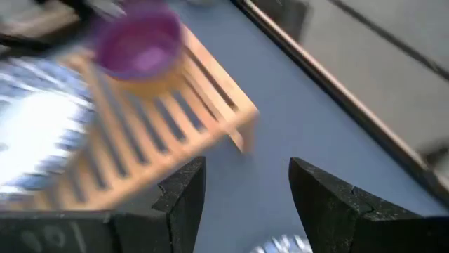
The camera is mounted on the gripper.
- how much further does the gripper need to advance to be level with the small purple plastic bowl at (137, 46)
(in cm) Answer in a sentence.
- Looking down the gripper's axis, the fingertips are behind the small purple plastic bowl at (137, 46) by 24.8 cm.
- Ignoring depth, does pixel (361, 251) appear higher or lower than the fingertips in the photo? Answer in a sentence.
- Pixel (361, 251) is lower in the photo.
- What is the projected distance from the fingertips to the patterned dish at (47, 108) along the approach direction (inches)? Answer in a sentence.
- The patterned dish at (47, 108) lies ahead of the gripper tips, along the gripper axis, by 7.5 in.
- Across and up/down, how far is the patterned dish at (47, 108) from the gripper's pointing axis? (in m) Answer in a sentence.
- In the tool frame, pointing the fingers straight at the patterned dish at (47, 108) calls for a shift of 0.252 m to the left and 0.026 m down.
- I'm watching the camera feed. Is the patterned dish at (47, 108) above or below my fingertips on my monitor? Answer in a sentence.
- In the photo, the patterned dish at (47, 108) is above the fingertips.
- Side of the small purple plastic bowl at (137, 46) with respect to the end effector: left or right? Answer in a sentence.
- The lateral correction needed for the small purple plastic bowl at (137, 46) is to the left.
